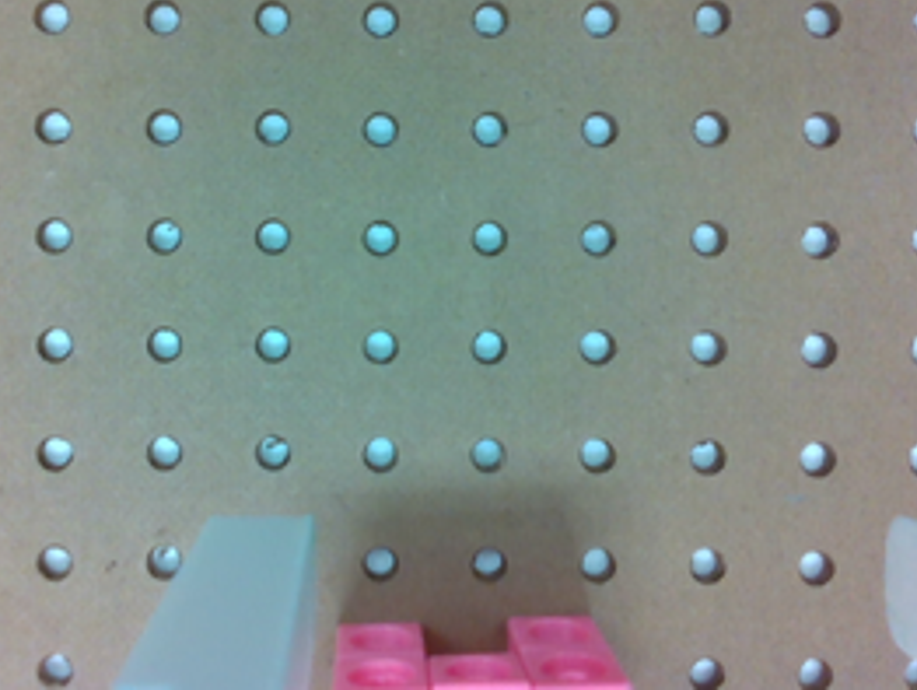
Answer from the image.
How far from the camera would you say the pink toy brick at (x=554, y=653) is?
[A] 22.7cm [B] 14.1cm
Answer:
A
